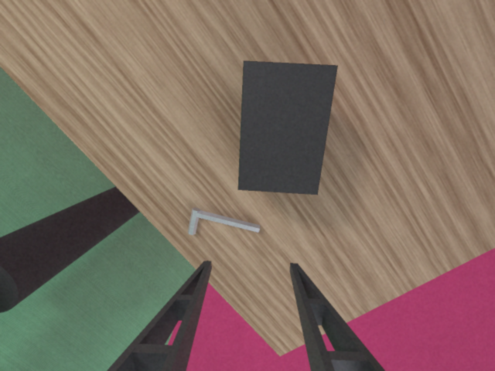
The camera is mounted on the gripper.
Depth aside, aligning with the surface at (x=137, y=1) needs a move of 0.104 m to the left and 0.181 m up.
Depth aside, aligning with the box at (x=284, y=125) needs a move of 0.022 m to the right and 0.073 m up.
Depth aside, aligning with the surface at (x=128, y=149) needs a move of 0.133 m to the left and 0.049 m up.
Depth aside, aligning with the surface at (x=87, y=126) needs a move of 0.174 m to the left and 0.073 m up.
